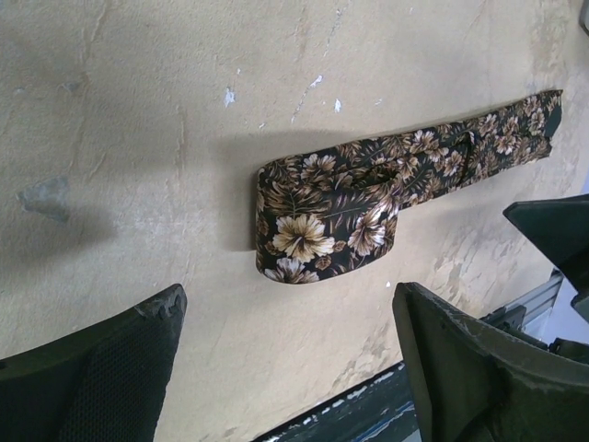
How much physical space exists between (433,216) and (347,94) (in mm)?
159

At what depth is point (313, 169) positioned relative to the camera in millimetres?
211

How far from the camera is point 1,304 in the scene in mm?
152

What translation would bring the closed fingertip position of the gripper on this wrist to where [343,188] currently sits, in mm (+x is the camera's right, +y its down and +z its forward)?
(23, -42, 45)

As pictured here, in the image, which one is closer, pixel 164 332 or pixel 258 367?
pixel 164 332

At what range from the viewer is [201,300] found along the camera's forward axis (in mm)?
210

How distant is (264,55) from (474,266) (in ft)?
1.168

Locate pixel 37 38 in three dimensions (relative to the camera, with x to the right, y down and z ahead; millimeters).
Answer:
(-84, -60, 134)

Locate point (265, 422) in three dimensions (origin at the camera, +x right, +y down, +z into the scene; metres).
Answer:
(-0.020, 0.142, 0.279)

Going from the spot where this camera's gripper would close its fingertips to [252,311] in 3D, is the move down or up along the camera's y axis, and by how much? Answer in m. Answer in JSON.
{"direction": "down", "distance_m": 0.027}

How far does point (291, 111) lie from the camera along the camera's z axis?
0.682 feet

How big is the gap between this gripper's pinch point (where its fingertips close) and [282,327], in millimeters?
118

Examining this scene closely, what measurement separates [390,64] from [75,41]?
0.175 meters

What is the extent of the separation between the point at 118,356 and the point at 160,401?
0.115ft

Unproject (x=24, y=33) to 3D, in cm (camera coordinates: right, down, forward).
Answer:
(-8.6, -6.0, 13.1)

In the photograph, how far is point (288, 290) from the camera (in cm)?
25.0

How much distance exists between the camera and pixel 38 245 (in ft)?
0.502

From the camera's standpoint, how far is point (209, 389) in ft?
0.768

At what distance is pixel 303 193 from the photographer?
18.5cm

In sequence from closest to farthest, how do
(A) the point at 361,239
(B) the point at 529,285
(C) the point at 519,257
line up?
(A) the point at 361,239 → (C) the point at 519,257 → (B) the point at 529,285

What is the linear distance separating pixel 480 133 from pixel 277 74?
0.210 m

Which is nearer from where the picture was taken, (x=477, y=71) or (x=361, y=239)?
(x=361, y=239)

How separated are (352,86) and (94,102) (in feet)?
0.455

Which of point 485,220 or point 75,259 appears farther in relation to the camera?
point 485,220

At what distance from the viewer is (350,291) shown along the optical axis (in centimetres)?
29.4

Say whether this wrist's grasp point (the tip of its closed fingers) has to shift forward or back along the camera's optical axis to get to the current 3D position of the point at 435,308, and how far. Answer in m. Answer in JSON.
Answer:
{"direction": "back", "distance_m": 0.033}

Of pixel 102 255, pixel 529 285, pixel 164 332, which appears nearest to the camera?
pixel 164 332
